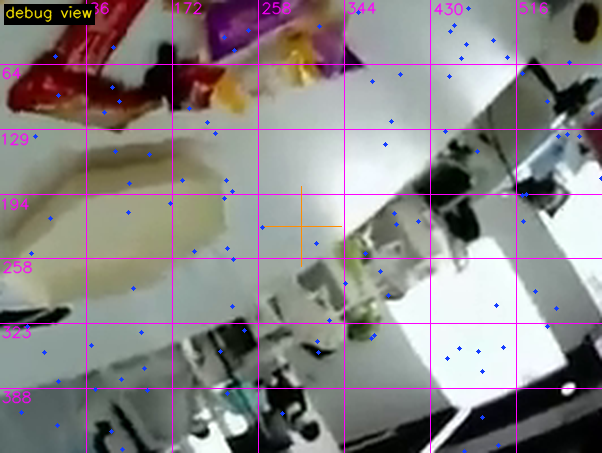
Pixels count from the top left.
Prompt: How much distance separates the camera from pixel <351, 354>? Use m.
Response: 5.74 m.

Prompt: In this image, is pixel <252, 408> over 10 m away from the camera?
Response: No.

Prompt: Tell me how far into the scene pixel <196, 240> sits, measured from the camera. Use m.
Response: 0.47 m.

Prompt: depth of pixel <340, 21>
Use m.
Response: 0.29 m.

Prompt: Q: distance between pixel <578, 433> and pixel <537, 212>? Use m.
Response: 2.18 m.

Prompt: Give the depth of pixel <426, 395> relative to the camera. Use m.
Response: 5.36 m.

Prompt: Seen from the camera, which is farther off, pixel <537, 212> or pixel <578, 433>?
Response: Pixel <537, 212>.

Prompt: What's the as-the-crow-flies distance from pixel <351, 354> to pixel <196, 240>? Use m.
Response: 5.54 m.

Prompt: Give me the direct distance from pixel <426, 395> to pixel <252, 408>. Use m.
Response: 2.43 m.

